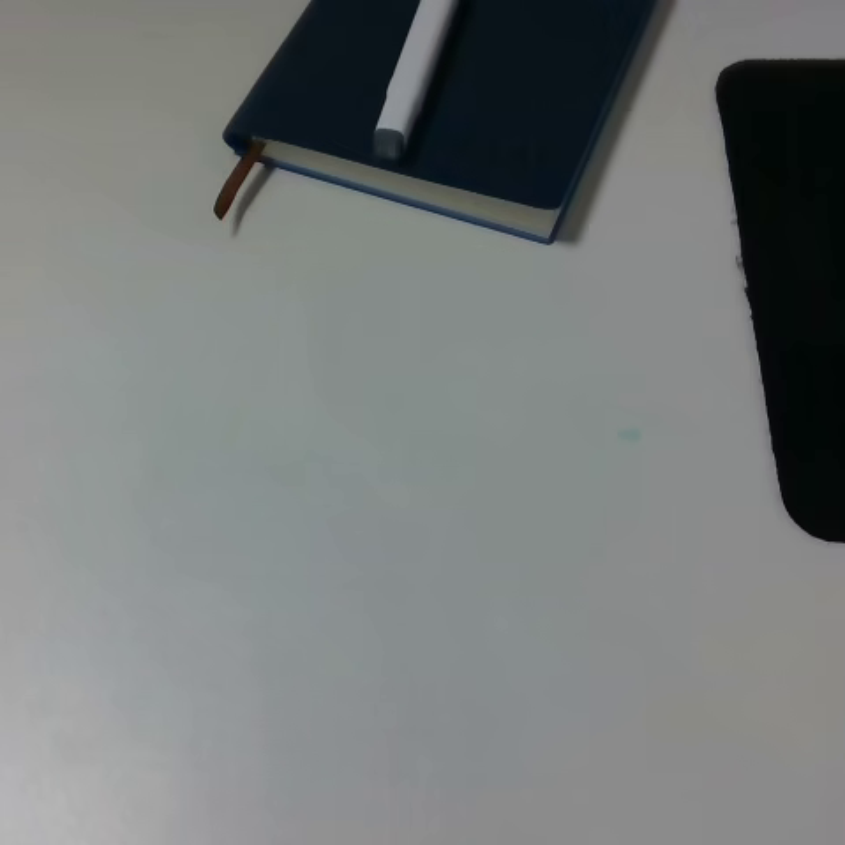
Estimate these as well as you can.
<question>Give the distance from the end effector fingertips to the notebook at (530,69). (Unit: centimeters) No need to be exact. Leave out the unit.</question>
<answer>41</answer>
